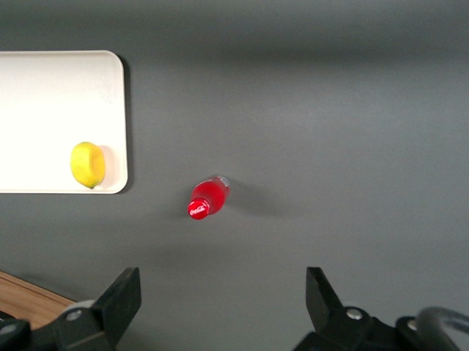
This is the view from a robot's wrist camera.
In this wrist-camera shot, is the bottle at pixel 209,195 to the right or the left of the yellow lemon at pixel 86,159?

Right.

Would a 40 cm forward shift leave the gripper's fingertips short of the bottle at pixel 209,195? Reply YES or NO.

NO.

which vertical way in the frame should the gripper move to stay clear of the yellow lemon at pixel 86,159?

Down.

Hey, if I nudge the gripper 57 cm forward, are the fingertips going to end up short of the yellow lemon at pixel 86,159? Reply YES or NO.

NO.

